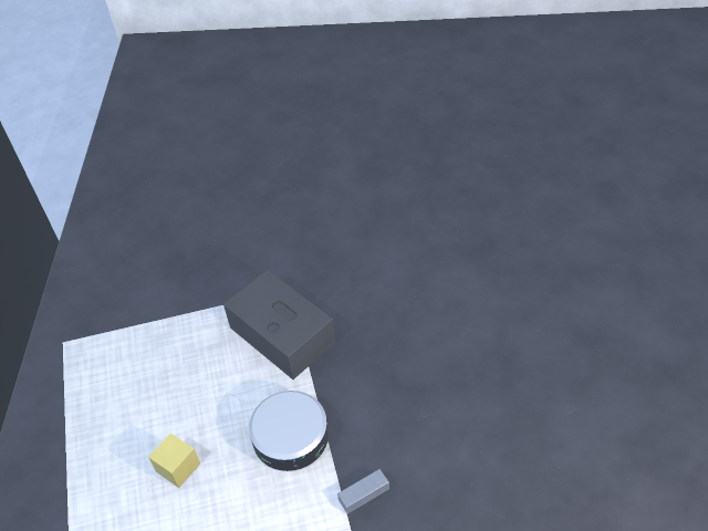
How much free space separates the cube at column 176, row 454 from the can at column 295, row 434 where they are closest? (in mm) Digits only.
60
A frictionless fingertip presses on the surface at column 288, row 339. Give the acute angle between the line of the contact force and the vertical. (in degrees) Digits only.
0
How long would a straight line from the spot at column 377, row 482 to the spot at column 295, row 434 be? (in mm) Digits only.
102
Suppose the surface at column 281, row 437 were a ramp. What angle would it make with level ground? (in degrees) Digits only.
0
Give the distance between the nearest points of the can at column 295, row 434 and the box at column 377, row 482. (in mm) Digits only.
51
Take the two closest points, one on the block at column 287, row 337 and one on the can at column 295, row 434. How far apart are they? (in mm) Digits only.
34
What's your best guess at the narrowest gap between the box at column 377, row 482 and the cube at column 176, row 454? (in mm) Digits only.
160
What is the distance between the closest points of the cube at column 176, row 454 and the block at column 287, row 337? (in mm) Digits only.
142
